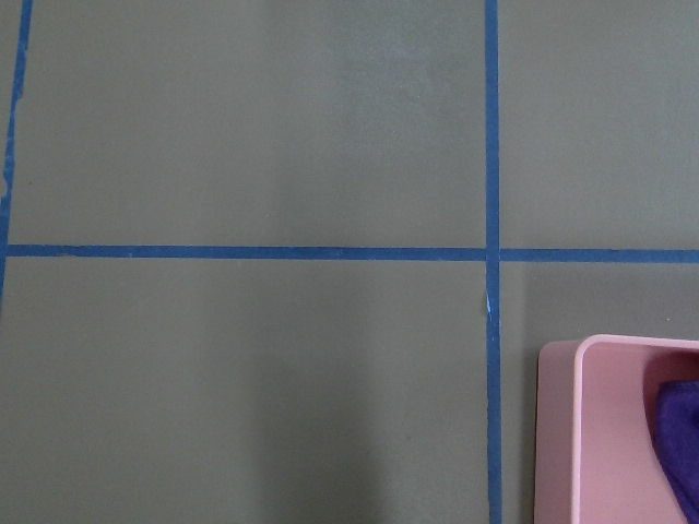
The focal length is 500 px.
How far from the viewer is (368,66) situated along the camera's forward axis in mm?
410

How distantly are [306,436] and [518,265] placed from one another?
208mm

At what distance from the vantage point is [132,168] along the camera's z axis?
16.45 inches

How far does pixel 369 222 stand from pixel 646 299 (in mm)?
215

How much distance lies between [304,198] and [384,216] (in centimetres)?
6.6

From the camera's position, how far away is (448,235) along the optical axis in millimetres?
392

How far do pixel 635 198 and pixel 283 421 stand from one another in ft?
1.044

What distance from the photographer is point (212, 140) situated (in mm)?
415

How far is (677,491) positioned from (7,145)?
0.587 meters

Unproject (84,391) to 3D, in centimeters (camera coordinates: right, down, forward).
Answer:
(-21.3, 10.5, 40.4)

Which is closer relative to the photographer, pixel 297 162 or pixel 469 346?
pixel 469 346

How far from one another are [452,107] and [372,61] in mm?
75

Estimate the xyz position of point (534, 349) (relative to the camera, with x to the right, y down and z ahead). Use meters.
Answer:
(0.138, 0.067, 0.379)

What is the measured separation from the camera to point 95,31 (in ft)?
1.420

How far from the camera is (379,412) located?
38.4 cm

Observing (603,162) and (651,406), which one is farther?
(603,162)

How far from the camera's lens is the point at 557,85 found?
0.396 metres

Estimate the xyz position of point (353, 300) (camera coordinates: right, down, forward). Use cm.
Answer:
(0.2, 3.1, 39.3)

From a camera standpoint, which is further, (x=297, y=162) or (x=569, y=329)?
(x=297, y=162)

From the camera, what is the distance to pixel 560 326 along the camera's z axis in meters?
0.379

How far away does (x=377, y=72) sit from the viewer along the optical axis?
1.341 ft
